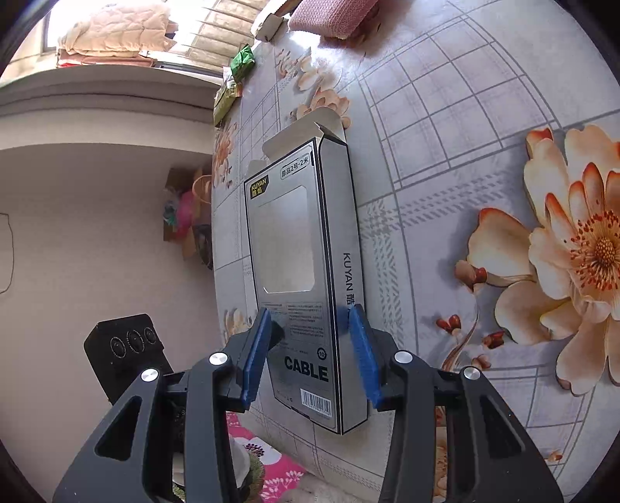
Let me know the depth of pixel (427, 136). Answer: 104 millimeters.
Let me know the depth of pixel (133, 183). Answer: 1112 millimeters.
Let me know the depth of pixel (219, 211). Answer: 354 millimeters.
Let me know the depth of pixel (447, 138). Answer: 95 millimeters.
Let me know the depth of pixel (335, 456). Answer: 151 millimeters.
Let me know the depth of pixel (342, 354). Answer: 124 millimeters.
